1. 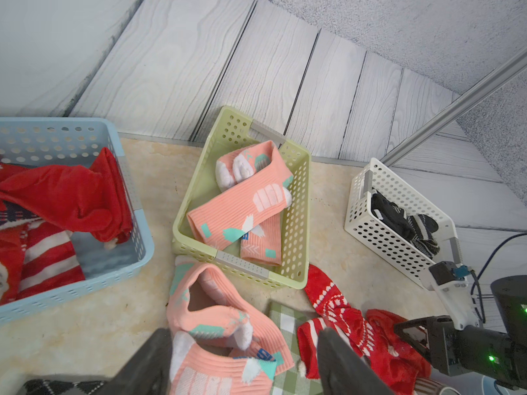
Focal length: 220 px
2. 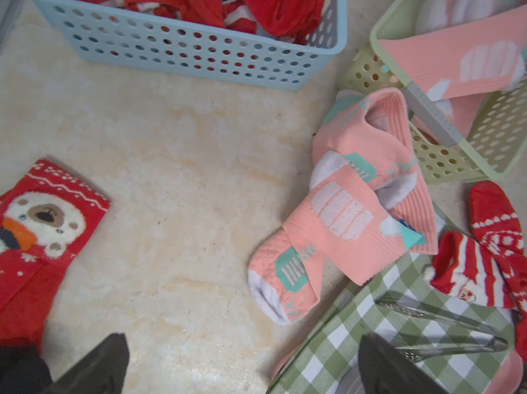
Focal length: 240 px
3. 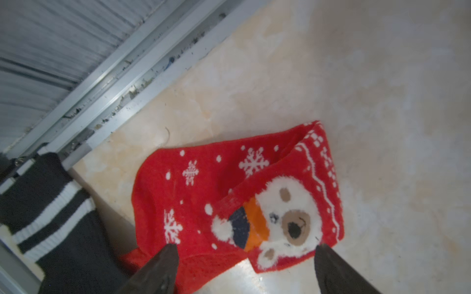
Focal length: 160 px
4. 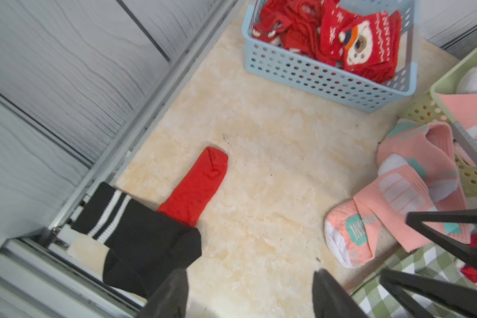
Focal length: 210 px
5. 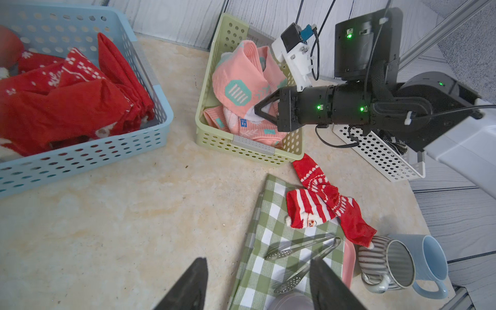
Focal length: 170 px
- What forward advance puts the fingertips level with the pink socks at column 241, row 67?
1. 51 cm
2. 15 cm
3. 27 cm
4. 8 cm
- 3
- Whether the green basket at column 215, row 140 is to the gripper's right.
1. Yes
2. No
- 2
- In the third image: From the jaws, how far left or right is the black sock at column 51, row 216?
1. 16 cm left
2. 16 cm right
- 1
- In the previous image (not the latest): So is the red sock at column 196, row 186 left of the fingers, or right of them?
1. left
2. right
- 1
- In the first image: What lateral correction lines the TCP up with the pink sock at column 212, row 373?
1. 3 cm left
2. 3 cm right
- 1
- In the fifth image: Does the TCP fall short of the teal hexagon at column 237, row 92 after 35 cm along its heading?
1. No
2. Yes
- 1
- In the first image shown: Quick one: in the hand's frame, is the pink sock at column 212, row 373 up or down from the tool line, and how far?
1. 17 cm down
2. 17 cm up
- 1
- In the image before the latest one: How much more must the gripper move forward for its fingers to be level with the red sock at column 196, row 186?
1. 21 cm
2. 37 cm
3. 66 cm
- 1
